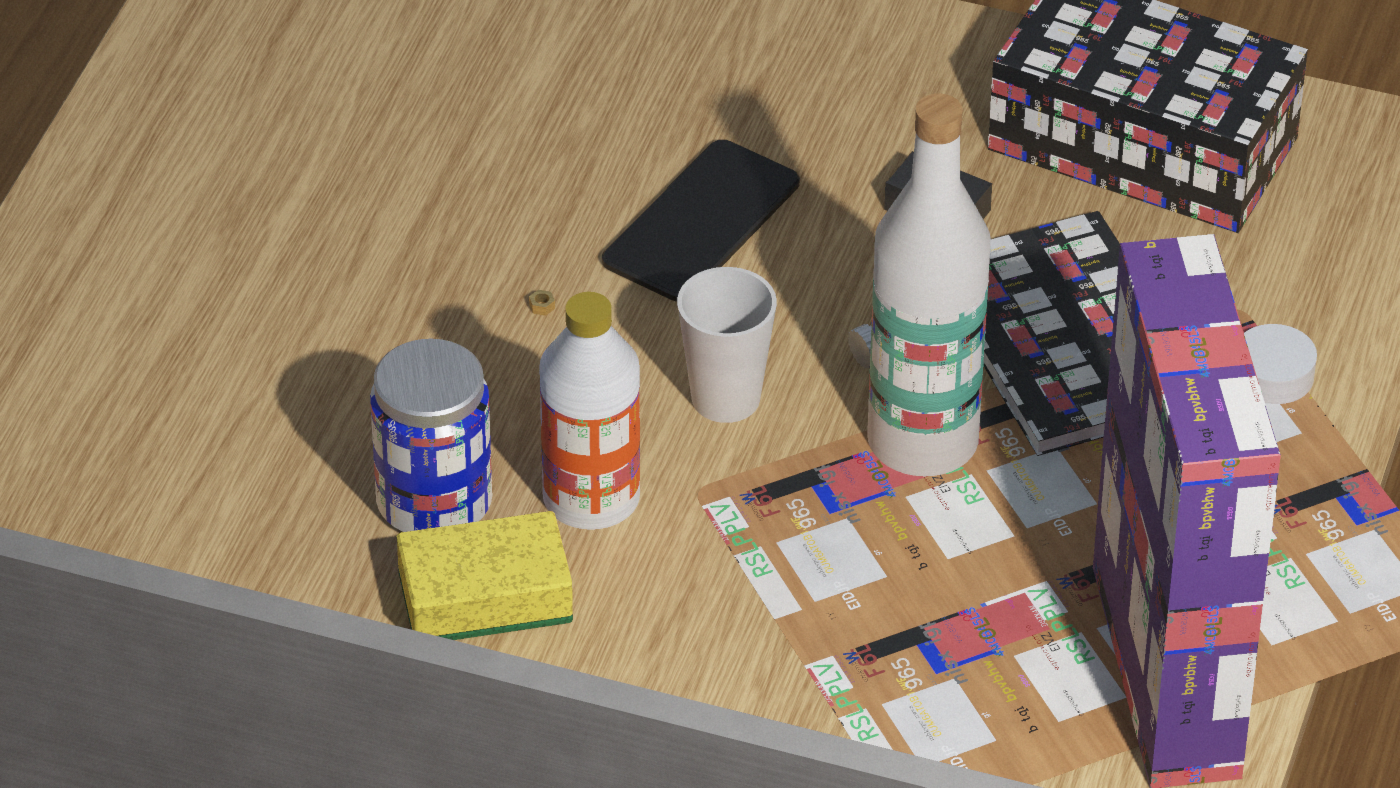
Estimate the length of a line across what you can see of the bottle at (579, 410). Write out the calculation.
Actual size ~ 6.5 cm
Endpoints: (540, 410), (639, 410)
Apparent size = 639 - 540 = 99 px
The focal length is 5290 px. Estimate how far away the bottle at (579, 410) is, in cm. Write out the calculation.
Distance = focal length * actual size / apparent size = 5290 * 6.5 / 99 = 347.3 cm
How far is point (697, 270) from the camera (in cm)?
370.7
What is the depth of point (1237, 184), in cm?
371.5
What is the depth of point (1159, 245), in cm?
330.4
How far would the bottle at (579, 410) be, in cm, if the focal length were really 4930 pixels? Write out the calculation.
Distance = focal length * actual size / apparent size = 4930 * 6.5 / 99 = 323.7 cm
